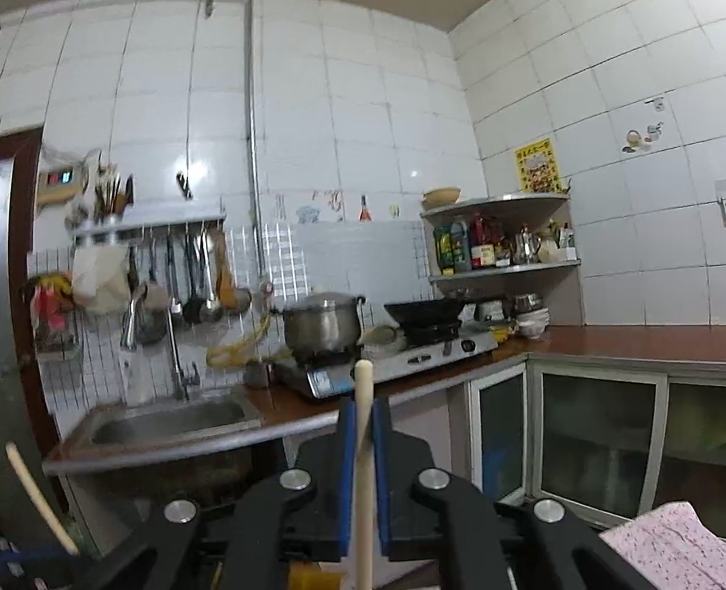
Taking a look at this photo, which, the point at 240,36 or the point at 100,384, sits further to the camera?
the point at 240,36

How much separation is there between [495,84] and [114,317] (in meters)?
2.270

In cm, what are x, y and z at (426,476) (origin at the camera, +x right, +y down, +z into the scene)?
(1.4, 4.1, 7.7)

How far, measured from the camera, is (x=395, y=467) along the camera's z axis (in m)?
0.085

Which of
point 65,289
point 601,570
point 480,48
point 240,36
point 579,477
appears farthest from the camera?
point 480,48

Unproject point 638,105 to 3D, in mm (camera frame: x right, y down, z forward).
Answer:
(1225, -859, 1169)

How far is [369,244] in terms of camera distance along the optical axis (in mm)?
1681

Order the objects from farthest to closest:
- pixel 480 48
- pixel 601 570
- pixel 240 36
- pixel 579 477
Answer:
1. pixel 480 48
2. pixel 240 36
3. pixel 579 477
4. pixel 601 570

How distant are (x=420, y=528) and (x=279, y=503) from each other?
30mm

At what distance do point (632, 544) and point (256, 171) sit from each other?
1.570m

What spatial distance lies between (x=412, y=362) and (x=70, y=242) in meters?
1.310

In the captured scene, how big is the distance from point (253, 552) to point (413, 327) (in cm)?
132.8

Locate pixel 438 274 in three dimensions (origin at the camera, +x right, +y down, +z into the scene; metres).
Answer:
(0.375, -0.102, 1.828)

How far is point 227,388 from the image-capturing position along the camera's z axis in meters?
1.283

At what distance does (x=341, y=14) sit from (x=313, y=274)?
5.024 feet

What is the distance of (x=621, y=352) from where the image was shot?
1.005m

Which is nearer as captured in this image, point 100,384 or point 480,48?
point 100,384

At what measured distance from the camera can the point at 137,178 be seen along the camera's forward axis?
3.967 feet

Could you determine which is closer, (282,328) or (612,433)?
(612,433)

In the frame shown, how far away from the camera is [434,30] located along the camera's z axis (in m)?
2.040

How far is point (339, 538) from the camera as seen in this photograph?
6.3 cm

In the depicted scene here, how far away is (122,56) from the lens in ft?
3.773

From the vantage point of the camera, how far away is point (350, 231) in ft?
5.372
